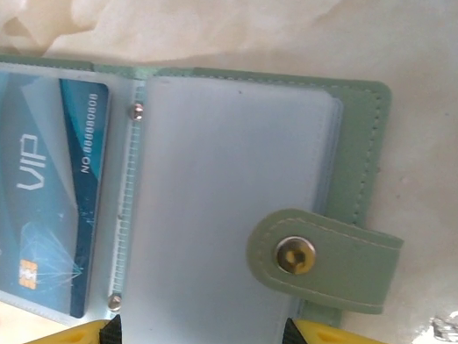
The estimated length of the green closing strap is 0.039 meters.
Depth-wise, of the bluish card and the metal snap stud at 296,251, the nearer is the metal snap stud.
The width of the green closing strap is 0.023 meters.
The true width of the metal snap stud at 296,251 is 0.010 meters.
